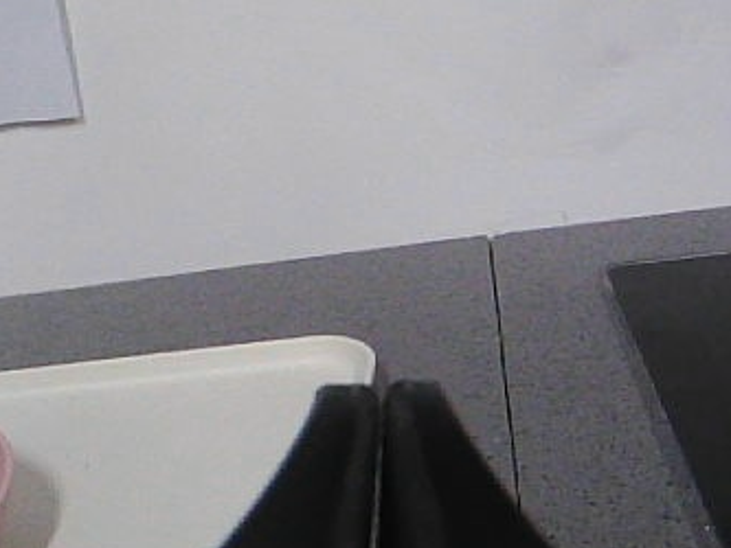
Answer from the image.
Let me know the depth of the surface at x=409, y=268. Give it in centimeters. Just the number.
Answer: 65.6
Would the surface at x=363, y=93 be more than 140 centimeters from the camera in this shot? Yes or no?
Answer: no
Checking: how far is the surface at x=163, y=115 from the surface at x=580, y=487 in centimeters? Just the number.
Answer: 39.6
